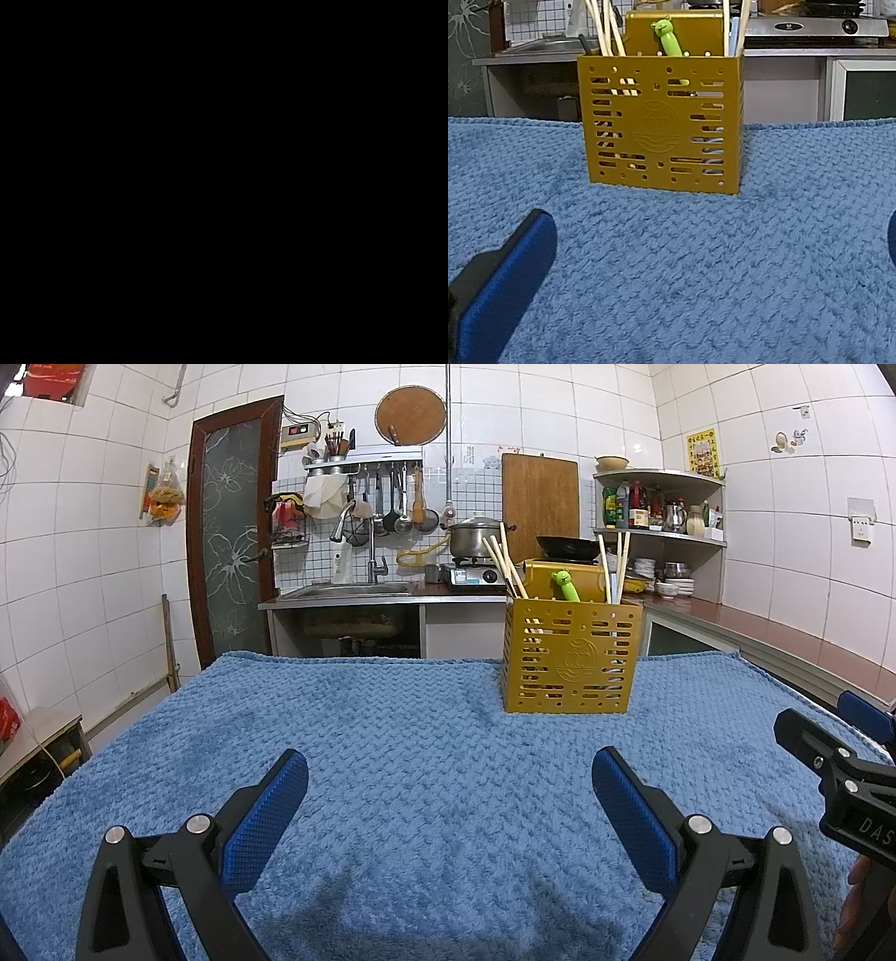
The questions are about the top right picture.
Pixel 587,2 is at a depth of 40.7 centimetres.
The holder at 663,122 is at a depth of 36.6 centimetres.
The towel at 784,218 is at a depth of 33.3 centimetres.
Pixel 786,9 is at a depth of 152.1 centimetres.
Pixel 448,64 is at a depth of 193.2 centimetres.
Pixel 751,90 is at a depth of 127.0 centimetres.
